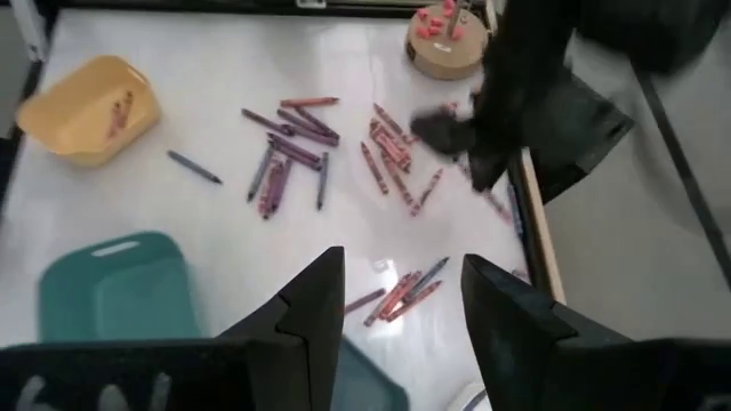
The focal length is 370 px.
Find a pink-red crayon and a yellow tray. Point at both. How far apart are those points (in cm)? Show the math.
Pink-red crayon: pixel (432, 287), depth ~ 50.5 cm
Yellow tray: pixel (87, 118), depth ~ 54.6 cm
Difference in the image plane ~ 56.1 cm
Depth difference = 54.6 - 50.5 = 4.1 cm
Total distance = sqrt(difference in the image plane**2 + depth difference**2) = sqrt(56.1**2 + 4.1**2) = 56.2 cm
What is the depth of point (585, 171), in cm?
90.8
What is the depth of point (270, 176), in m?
0.55
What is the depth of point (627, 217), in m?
1.46
